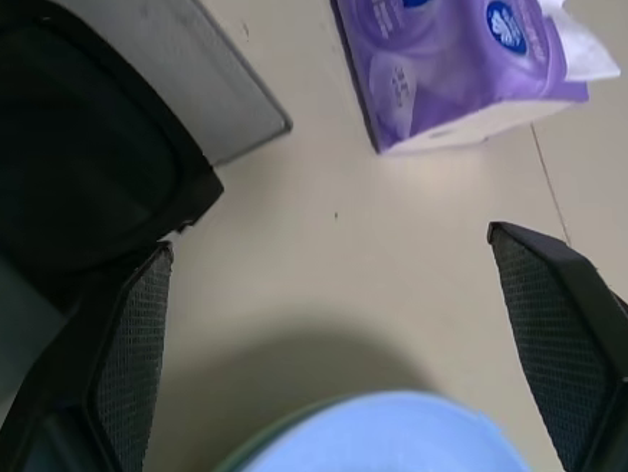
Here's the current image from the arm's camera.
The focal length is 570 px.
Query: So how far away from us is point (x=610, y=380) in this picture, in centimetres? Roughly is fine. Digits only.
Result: 8
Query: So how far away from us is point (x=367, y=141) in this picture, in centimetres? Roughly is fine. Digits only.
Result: 25
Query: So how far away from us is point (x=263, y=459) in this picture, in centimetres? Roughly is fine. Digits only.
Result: 14
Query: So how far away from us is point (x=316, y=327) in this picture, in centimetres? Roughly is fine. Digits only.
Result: 20
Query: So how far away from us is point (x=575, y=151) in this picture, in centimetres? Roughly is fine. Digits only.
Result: 41
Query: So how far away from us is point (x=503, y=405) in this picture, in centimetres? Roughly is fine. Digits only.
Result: 28
